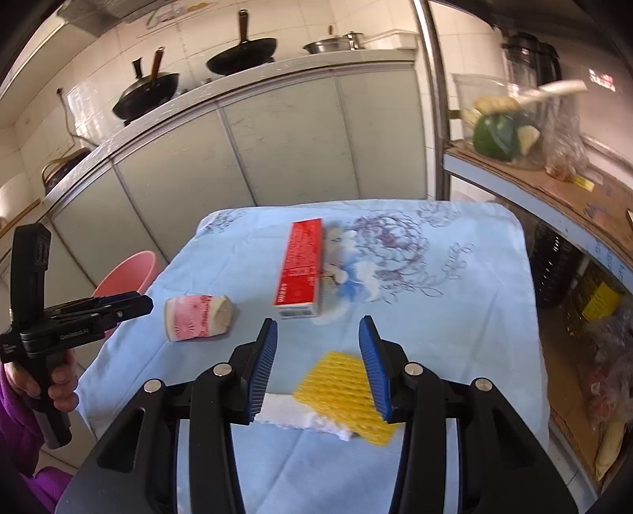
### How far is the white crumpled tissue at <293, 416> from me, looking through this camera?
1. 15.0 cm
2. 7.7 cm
1. 15.0 cm

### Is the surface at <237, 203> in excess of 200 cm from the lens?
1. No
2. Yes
1. No

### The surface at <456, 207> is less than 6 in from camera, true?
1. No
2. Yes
1. No

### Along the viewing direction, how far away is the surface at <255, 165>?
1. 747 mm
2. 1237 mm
1. 747 mm

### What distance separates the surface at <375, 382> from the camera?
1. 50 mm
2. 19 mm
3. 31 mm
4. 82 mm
4. 82 mm

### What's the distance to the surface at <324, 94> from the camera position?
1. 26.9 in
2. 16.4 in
1. 26.9 in

